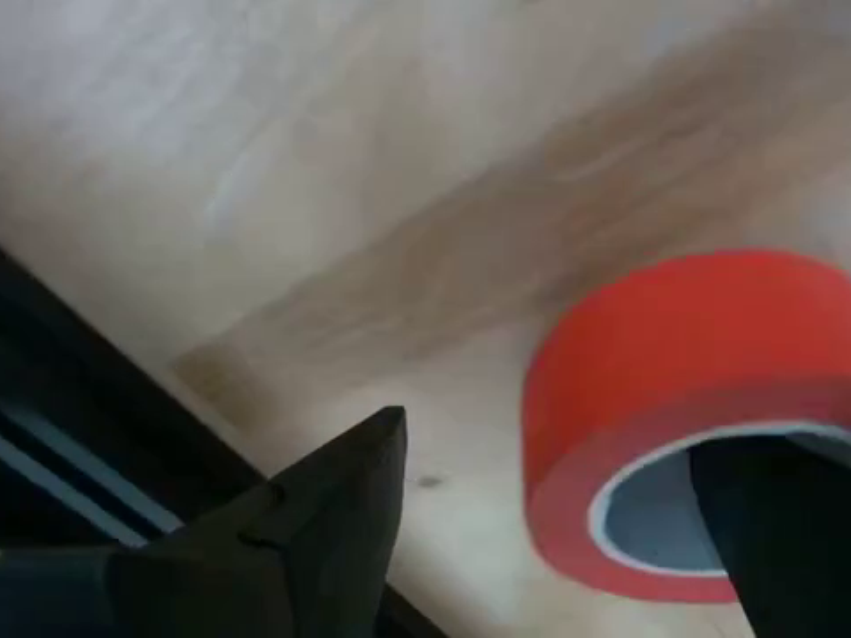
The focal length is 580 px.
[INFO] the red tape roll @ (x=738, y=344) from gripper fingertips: 4.3cm.
